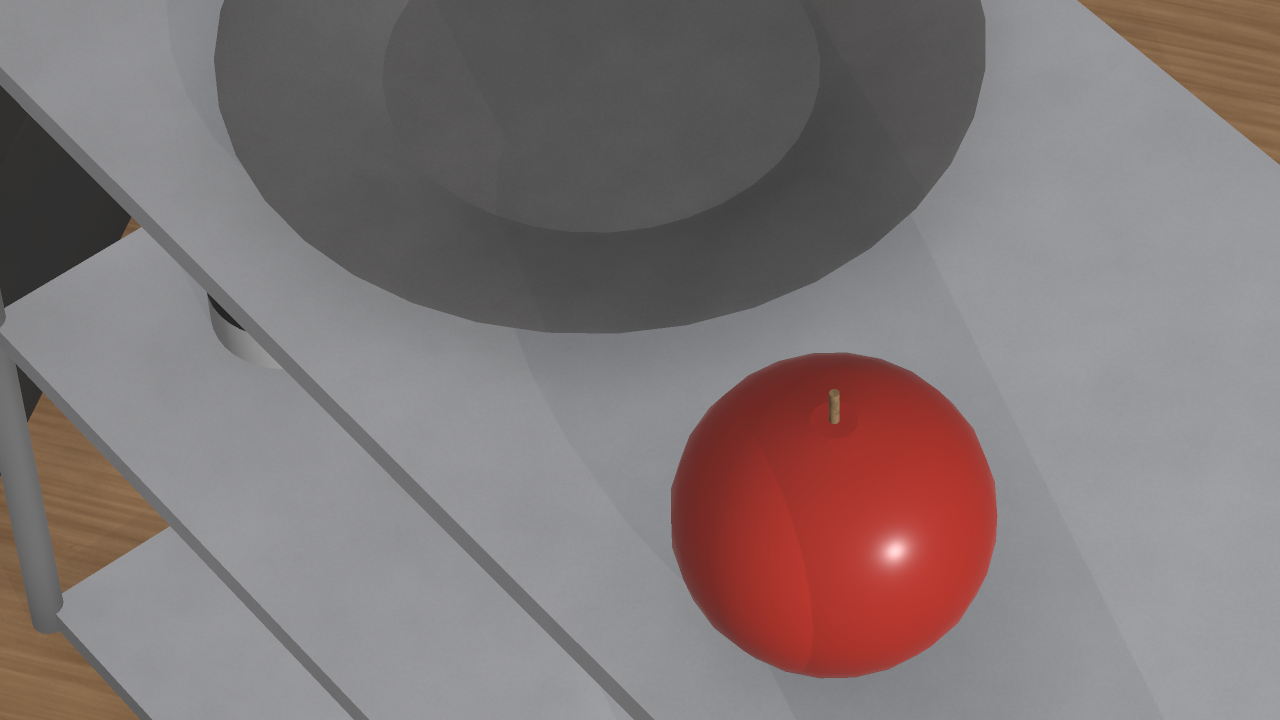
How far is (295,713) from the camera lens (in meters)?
1.511

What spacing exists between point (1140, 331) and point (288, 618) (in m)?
0.279

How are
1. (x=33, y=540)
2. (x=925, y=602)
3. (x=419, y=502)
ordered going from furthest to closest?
(x=33, y=540) → (x=419, y=502) → (x=925, y=602)

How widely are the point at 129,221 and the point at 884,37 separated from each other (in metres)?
0.456

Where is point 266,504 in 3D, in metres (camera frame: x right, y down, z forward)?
(-0.110, 0.043, 1.381)

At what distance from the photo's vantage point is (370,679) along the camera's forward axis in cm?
133.9

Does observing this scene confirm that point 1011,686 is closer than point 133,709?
Yes

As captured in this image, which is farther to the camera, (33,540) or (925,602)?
(33,540)

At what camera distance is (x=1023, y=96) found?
128.0cm

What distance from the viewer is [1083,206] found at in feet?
4.113

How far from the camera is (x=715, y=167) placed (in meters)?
1.261

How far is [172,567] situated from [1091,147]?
0.416 m

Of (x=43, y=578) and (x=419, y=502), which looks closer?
(x=419, y=502)

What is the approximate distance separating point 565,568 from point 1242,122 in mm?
567

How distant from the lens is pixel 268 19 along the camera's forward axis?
1288 millimetres

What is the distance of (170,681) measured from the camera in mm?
1520

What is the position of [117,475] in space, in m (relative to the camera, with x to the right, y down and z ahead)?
(-0.177, 0.039, 1.587)

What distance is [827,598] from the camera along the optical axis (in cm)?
110.7

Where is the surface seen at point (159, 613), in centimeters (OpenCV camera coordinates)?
(-15.8, 8.3, 153.8)

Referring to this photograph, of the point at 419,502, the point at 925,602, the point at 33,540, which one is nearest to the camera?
the point at 925,602

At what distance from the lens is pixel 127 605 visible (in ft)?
5.054

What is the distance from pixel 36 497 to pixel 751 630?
432 millimetres

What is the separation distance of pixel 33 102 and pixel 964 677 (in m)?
0.319
